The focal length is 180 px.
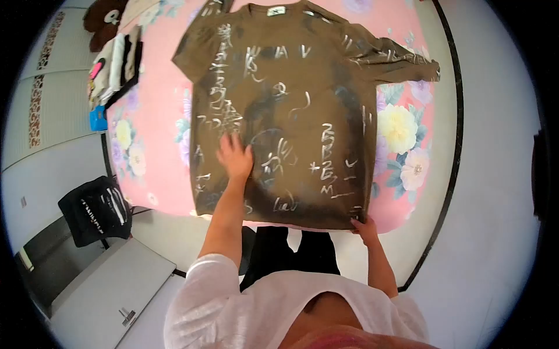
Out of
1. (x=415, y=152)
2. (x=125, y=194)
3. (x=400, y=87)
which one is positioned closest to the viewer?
(x=400, y=87)

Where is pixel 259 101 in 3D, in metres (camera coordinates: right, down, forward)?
(-0.043, -0.223, 0.513)

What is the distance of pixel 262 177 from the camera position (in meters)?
0.577

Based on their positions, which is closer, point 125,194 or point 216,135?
point 216,135

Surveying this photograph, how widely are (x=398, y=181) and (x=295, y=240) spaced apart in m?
0.504

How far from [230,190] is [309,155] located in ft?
0.820

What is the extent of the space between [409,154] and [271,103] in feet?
1.562

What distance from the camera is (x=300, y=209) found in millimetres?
584

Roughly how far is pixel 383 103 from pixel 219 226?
555 millimetres

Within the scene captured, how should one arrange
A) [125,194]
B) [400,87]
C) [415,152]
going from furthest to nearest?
[125,194], [415,152], [400,87]

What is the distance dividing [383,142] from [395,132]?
0.178 ft

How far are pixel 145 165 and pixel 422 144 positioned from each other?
1092 mm

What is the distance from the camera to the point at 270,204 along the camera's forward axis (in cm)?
60.6

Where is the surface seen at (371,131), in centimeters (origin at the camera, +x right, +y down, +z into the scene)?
(29.2, -13.0, 46.3)

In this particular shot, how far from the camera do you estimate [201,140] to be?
1.879 ft

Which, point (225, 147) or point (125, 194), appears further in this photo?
point (125, 194)

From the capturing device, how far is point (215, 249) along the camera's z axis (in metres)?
0.315

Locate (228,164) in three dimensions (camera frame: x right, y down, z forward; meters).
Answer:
(-0.141, -0.034, 0.555)

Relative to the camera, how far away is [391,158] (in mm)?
476

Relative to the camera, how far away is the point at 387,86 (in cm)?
41.2

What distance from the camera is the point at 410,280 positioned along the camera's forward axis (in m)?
1.086

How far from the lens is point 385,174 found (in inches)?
19.51
